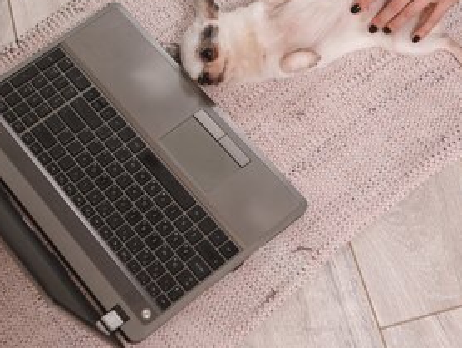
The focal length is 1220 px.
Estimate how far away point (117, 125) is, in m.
1.251
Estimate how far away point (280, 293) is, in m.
1.288
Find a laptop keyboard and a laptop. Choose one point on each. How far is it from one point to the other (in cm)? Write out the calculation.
Laptop keyboard: pixel (112, 178), depth ≈ 123.1 cm
Laptop: pixel (105, 174), depth ≈ 123.3 cm
Offset across the image ≈ 0.8 cm
Depth offset = 123.3 − 123.1 = 0.2 cm
Straight-line distance = √(offset across the image² + depth offset²) = √(0.8² + 0.2²) = 0.8 cm
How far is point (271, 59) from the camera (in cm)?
133.9
